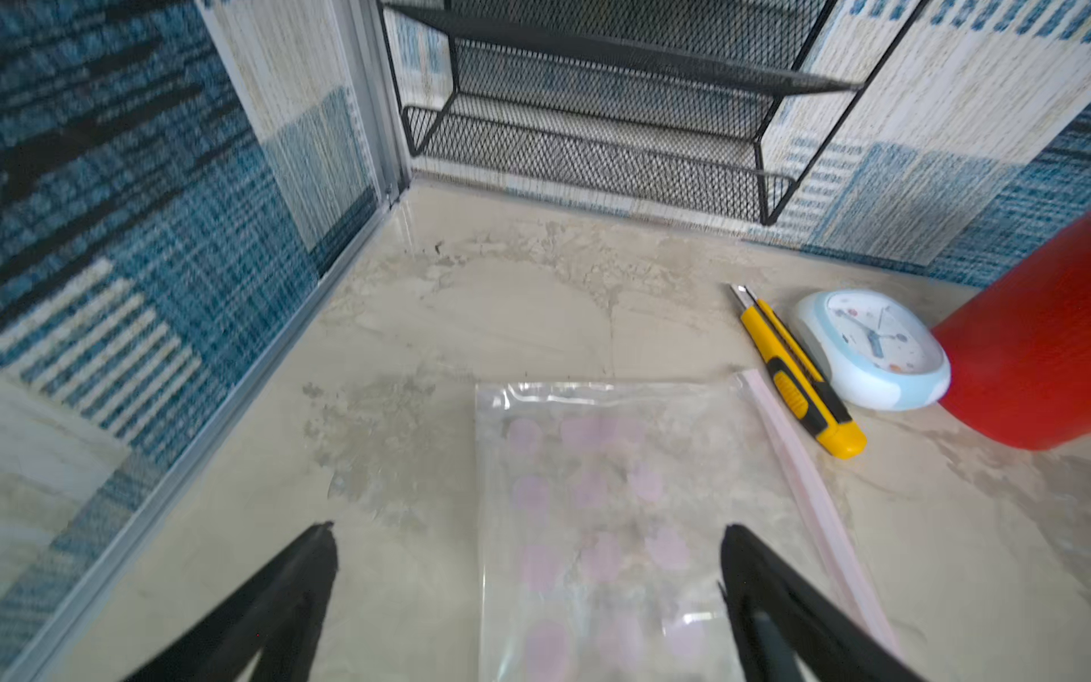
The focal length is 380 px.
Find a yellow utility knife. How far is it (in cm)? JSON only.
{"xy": [812, 401], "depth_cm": 28.7}
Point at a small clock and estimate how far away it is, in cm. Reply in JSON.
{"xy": [881, 356], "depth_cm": 29.8}
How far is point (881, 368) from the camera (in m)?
0.289
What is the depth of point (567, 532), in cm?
23.8
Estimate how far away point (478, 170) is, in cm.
46.1
